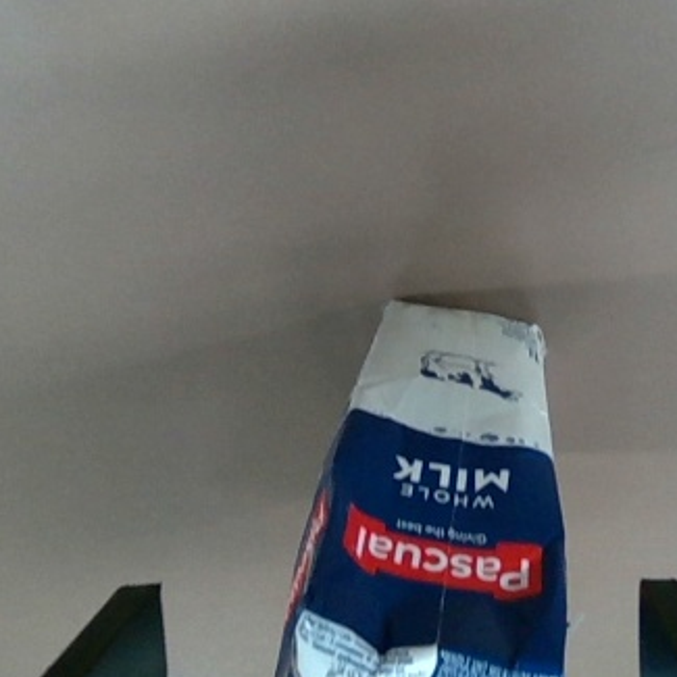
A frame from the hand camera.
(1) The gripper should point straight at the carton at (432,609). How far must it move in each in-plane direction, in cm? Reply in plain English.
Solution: For the TCP to aim directly at the carton at (432,609), the required in-plane correction is 0.5 cm to the right and 2.1 cm down.
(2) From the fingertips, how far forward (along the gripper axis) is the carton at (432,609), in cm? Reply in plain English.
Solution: Depth-wise, along the approach, the carton at (432,609) lies in front of the fingers by 3.3 cm.
